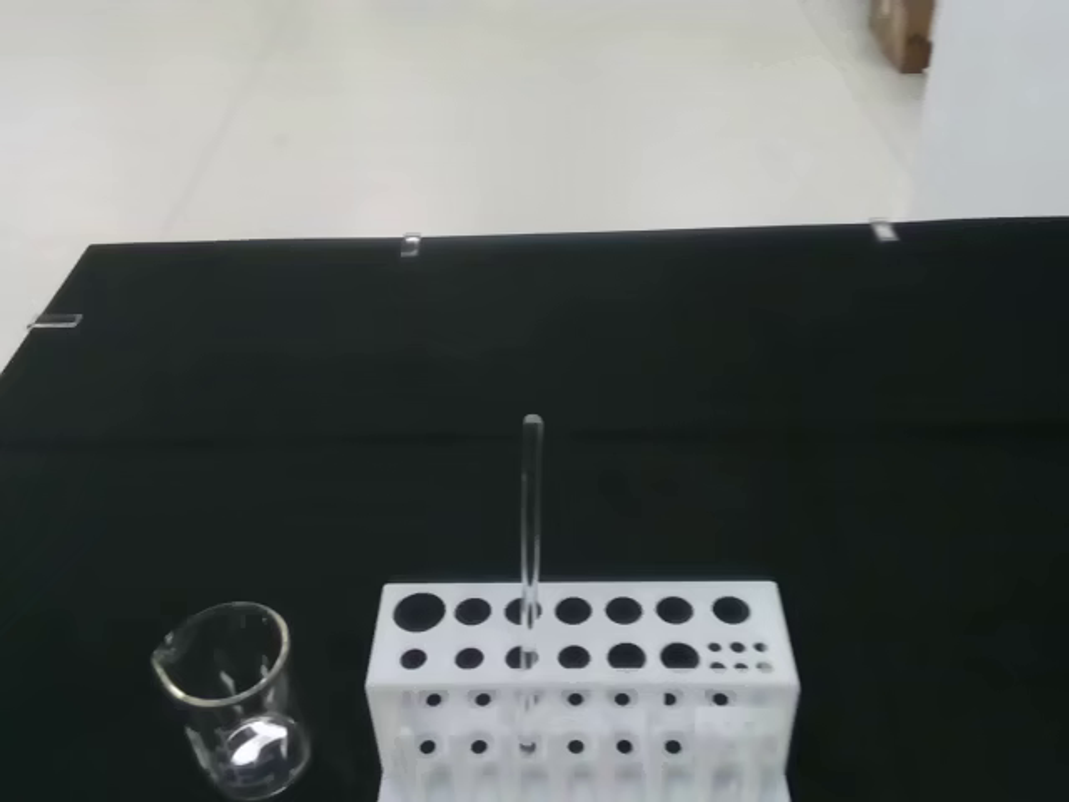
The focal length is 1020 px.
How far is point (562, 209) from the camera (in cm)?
259.7
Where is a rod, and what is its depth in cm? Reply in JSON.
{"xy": [528, 553], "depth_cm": 51.3}
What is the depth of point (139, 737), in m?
0.62
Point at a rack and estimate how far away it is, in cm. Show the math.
Position in the image: (583, 689)
Edges: (366, 691), (797, 691)
Apparent size = 797 - 366 = 431 px
True size ≈ 22.7 cm
Distance = focal length * true size / apparent size = 1020 * 22.7 / 431 = 53.7 cm
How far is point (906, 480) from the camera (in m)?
0.78
